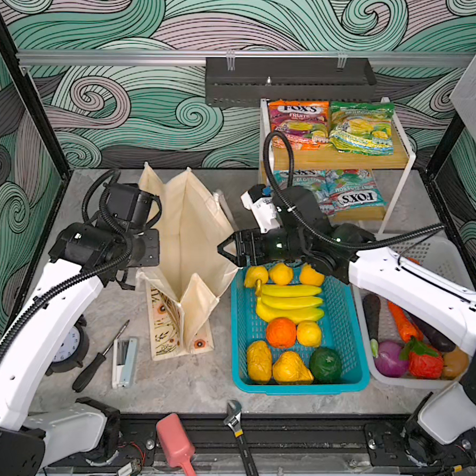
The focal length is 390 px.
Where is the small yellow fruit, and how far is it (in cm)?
(309, 334), 83.9 cm
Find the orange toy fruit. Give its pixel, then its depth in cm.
(281, 332), 83.2 cm
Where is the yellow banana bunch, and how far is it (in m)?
(298, 303), 0.905 m
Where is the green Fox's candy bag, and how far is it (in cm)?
(357, 127), 79.3 cm
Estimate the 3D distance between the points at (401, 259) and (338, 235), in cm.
9.5
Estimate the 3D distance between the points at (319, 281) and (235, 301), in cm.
22.8
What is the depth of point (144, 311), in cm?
93.3
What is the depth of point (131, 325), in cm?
91.0
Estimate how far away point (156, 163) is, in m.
1.255
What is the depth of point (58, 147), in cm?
119.5
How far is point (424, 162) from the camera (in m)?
1.260
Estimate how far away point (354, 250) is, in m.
0.561
